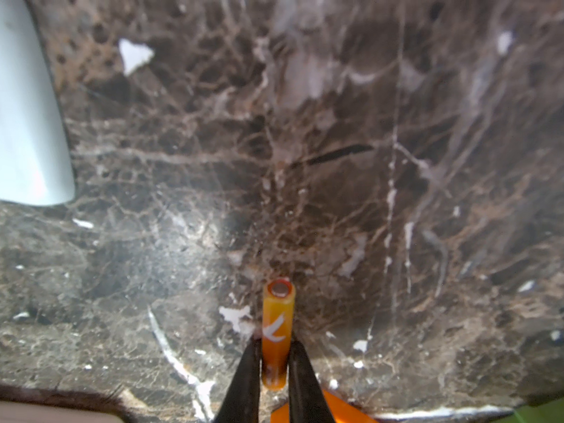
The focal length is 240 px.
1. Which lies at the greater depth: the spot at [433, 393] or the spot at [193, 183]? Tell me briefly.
The spot at [433, 393] is further.
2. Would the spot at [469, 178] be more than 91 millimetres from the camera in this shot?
no
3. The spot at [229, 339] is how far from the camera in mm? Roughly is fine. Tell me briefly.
It's 92 millimetres away.
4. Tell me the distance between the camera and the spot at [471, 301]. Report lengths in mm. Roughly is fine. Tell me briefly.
Estimated at 82 millimetres.
